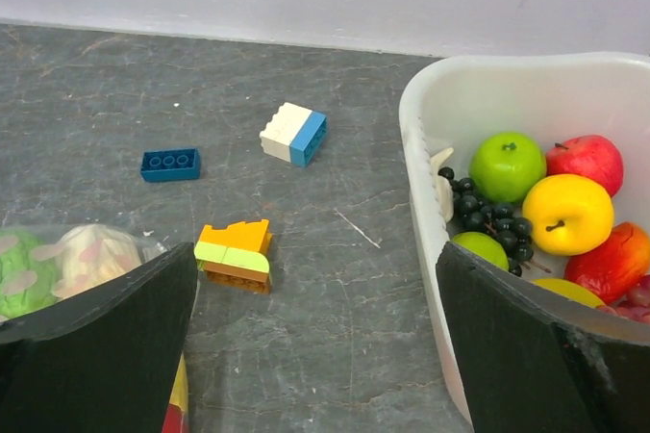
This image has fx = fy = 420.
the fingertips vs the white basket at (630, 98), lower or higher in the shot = lower
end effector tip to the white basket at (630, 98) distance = 415 mm
